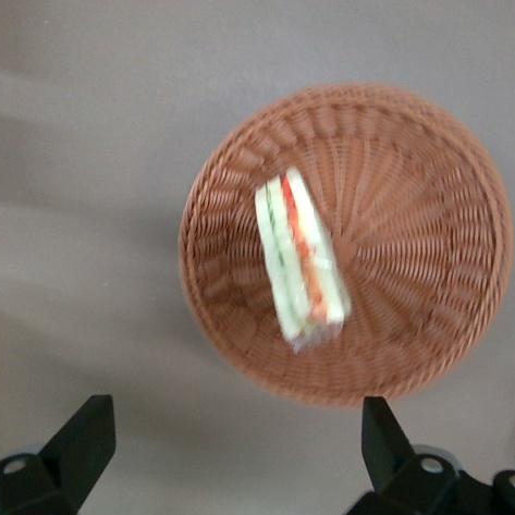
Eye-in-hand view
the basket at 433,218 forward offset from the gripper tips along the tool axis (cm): 25
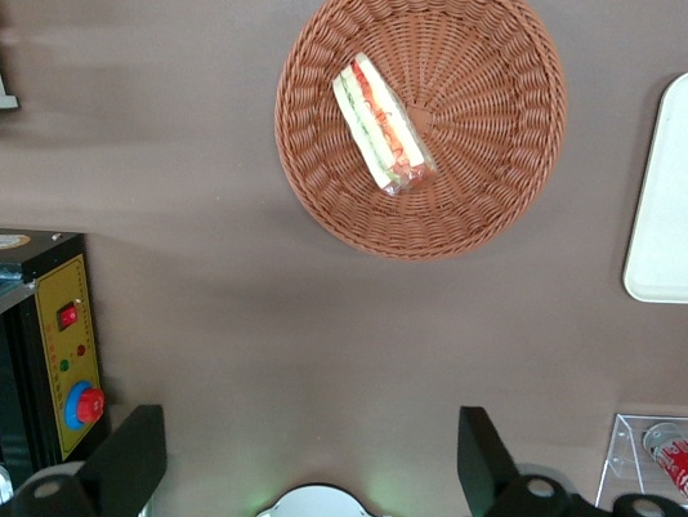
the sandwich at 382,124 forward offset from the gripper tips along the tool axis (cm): 33
